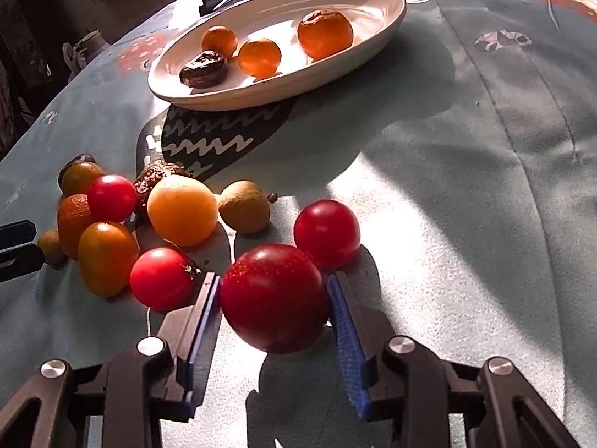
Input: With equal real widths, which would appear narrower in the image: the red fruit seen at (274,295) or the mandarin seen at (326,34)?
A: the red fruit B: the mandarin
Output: B
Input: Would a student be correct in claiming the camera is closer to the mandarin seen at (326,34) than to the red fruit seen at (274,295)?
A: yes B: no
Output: B
